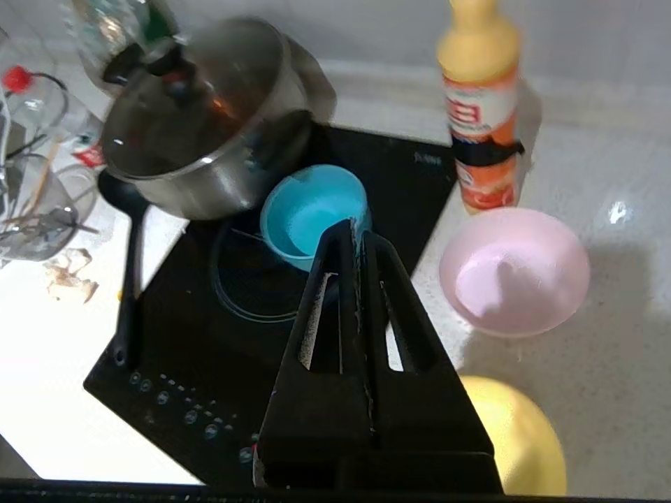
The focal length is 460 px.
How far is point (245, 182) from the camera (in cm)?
51.0
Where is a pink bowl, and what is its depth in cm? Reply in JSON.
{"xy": [514, 268], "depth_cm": 43.3}
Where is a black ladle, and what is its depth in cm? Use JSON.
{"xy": [128, 272], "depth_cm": 58.5}
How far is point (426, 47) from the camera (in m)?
0.527
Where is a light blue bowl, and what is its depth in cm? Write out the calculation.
Position in the image: (311, 213)
Edges: (265, 244), (361, 182)
Span in the image = √((361 - 265)² + (244 - 182)²) = 114 px
True span ≈ 12.0 cm
Depth = focal length × true span / span in the image = 460 × 12.0 / 114 = 48.4 cm
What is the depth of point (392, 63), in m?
0.566
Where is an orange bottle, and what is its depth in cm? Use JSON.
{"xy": [482, 105], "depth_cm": 33.7}
